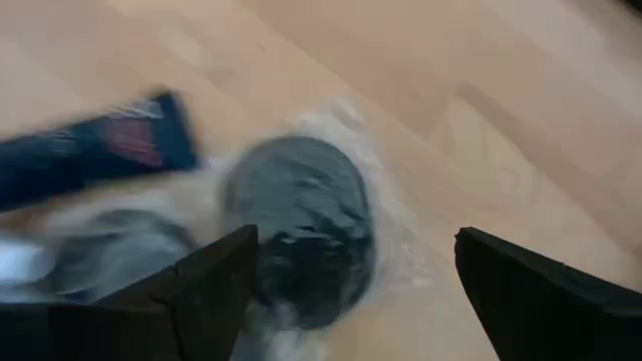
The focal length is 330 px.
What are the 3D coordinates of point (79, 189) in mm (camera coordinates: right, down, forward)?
(-110, 3, 145)

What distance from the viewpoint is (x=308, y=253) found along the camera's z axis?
6.15 inches

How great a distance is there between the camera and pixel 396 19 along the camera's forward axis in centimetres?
17.9

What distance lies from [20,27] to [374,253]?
202 millimetres

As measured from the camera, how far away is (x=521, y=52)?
186mm

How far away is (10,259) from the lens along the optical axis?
0.454 ft

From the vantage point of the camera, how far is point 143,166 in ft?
0.48

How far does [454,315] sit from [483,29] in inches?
6.25

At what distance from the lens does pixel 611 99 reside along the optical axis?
0.19m

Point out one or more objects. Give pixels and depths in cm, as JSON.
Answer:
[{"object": "dark blue tube", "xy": [90, 155], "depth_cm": 14.2}]

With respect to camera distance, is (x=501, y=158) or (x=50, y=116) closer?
(x=50, y=116)

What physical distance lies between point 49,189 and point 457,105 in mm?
202

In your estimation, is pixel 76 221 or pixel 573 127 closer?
pixel 76 221

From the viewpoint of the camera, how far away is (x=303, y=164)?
16.0cm

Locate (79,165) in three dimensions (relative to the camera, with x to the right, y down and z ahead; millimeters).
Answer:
(-107, -8, 142)

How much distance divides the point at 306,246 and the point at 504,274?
93 millimetres

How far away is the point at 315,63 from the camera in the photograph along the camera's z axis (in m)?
0.17

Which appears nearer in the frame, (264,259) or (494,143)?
(264,259)
